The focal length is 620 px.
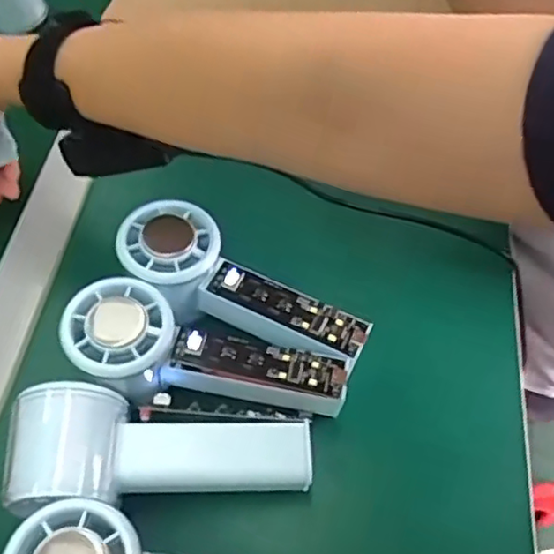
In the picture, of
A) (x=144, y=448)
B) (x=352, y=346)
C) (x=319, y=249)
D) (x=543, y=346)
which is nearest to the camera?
(x=144, y=448)

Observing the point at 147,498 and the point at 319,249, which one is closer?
the point at 147,498

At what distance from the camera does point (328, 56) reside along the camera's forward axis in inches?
9.38

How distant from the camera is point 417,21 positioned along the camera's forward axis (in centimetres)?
23.3

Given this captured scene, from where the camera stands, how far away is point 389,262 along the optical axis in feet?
1.303

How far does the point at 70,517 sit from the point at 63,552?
16mm

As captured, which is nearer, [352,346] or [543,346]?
[352,346]

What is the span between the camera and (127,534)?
262 millimetres

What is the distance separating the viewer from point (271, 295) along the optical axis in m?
0.356

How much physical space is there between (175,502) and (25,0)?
1.533 ft

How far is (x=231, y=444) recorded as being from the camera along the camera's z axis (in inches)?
12.26

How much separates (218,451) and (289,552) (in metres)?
0.066

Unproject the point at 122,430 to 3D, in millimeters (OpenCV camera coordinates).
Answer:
(-79, 78, 308)

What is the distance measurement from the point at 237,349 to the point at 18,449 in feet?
0.403

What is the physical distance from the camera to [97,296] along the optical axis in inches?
12.92

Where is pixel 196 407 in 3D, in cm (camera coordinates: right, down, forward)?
(-4.4, 7.1, 33.1)

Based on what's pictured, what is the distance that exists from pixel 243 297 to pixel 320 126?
0.411 feet

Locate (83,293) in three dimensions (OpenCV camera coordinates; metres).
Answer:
(-0.104, 0.009, 0.327)

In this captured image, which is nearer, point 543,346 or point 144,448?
point 144,448

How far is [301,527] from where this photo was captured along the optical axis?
0.319 metres

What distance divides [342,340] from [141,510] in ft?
0.458

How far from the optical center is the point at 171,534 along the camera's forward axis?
1.009 feet

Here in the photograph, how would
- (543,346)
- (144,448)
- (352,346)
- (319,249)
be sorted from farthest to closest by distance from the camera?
(543,346), (319,249), (352,346), (144,448)
